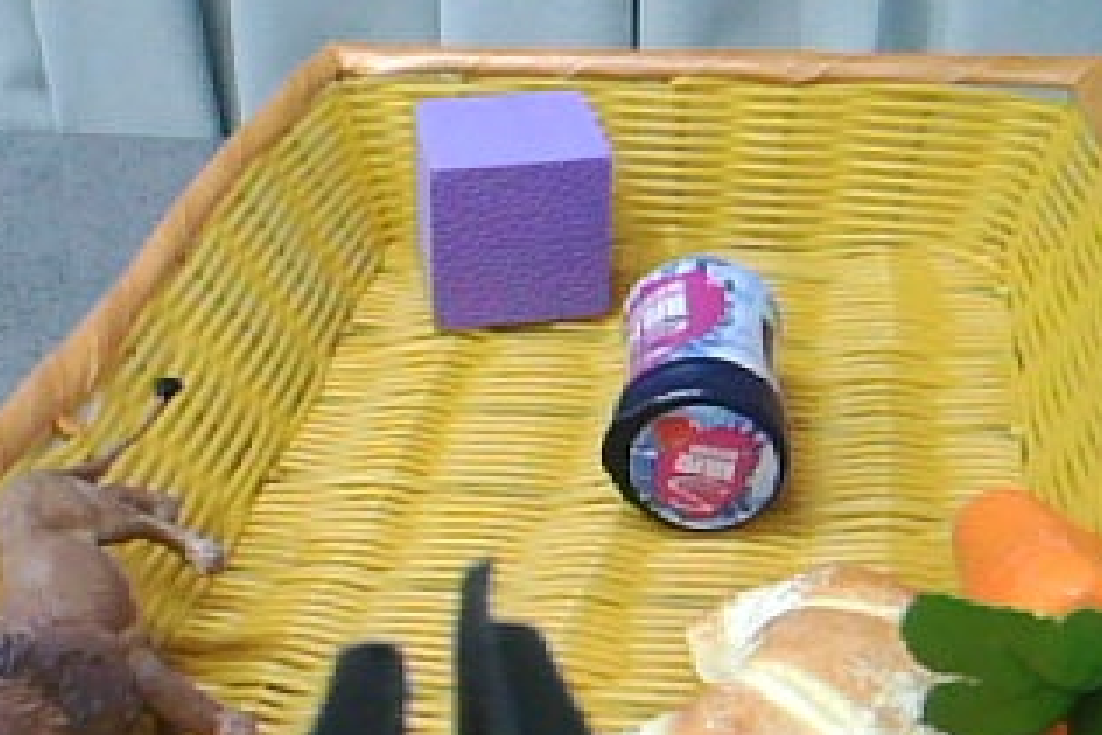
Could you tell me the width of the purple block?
~6.3 cm
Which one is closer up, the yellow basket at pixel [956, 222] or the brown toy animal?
the brown toy animal
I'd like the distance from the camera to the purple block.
~54.8 cm
